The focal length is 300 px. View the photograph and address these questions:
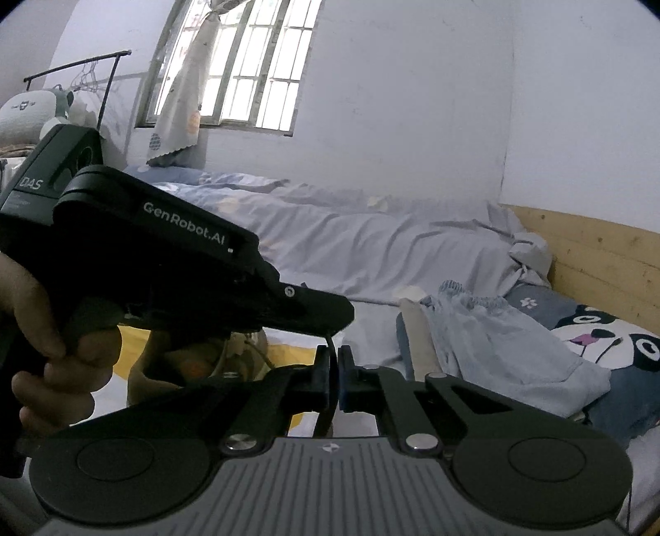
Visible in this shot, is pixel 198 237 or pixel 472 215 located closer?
pixel 198 237

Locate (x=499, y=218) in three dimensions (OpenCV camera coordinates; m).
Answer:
(0.735, -0.264, 1.181)

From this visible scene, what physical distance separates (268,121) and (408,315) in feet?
4.671

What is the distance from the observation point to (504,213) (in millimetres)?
1182

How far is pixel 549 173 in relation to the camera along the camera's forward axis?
105.3cm

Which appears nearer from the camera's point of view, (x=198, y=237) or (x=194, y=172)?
(x=198, y=237)

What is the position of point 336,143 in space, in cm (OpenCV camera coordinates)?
(3.3, -67.5, 143.8)

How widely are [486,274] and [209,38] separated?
174.7 cm

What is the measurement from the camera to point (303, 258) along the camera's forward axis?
956 millimetres

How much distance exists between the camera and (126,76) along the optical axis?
1.258 m

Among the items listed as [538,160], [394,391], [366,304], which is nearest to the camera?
[394,391]

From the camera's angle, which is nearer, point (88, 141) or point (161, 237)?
point (161, 237)

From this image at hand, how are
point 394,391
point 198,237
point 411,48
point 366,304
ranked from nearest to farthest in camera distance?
point 394,391 → point 198,237 → point 366,304 → point 411,48

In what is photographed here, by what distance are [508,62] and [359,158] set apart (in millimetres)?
1175

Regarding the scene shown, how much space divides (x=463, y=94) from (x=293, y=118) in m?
0.940

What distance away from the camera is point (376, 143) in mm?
1434

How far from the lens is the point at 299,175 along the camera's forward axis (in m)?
1.465

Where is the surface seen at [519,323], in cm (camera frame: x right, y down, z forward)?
(37.6, 8.8, 52.9)

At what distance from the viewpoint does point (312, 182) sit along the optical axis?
4.826 ft

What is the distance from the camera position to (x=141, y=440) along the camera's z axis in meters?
0.050

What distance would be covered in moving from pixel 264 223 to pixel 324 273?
0.903 ft

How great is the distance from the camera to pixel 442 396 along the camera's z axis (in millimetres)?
74

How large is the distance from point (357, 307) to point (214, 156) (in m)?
1.188
